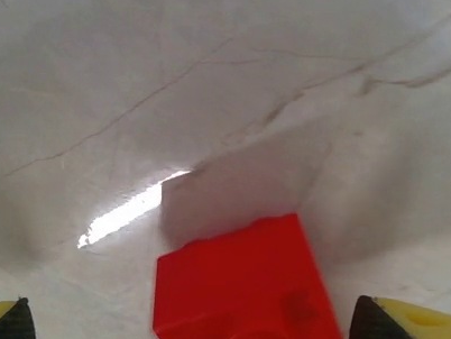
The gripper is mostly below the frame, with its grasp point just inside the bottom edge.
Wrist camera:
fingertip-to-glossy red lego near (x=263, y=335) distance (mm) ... 18
